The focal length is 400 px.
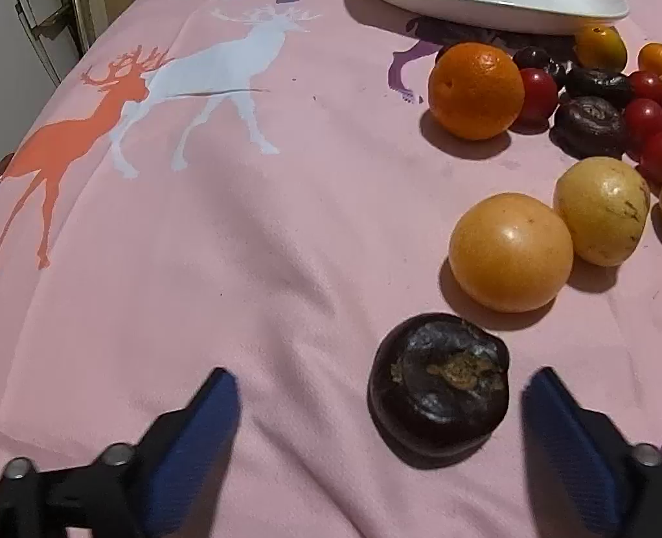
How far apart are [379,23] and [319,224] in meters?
0.212

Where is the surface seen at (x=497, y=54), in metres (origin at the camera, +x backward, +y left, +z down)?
(-0.151, -0.073, -0.098)

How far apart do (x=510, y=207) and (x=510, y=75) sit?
0.251 ft

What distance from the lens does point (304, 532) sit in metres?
0.095

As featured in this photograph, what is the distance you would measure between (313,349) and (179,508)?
66mm

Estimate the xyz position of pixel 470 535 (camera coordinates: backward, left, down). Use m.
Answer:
(-0.086, -0.036, 0.073)

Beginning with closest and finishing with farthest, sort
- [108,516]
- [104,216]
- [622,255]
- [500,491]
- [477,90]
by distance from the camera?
[108,516]
[500,491]
[622,255]
[477,90]
[104,216]

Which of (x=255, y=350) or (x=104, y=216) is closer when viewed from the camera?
(x=255, y=350)

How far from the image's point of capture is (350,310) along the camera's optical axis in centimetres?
13.3

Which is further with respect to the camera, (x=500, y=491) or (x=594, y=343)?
(x=594, y=343)

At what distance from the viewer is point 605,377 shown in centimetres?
10.6

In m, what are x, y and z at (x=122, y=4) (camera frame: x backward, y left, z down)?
(-1.066, 0.796, -0.943)

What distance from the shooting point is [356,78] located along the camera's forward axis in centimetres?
21.9

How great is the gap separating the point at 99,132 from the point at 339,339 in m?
0.223

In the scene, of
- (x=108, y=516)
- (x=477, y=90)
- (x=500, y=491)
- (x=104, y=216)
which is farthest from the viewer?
(x=104, y=216)

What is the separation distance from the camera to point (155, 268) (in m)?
0.156

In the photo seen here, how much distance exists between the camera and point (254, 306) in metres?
0.138

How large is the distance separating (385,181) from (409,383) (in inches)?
3.78

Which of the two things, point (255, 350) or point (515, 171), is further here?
point (515, 171)

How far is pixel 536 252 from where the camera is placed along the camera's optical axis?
110 mm

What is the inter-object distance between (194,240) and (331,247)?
59mm

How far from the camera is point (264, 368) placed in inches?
4.92

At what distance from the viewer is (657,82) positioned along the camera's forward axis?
0.534 ft
